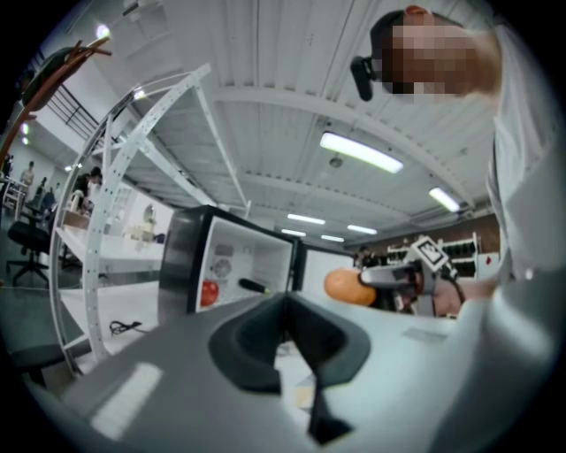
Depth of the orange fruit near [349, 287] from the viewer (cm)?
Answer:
The orange fruit near [349, 287] lies at roughly 19.0 cm from the camera.
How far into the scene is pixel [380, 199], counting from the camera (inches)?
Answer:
The z-distance from the camera to pixel [380, 199] is 114.8 in.
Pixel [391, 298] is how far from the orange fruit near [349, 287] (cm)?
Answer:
The straight-line distance between the orange fruit near [349, 287] and pixel [391, 298] is 11.0 cm.
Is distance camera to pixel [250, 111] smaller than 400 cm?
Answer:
yep
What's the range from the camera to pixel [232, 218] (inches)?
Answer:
The distance from the camera to pixel [232, 218] is 12.6 in.
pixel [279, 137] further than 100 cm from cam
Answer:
yep
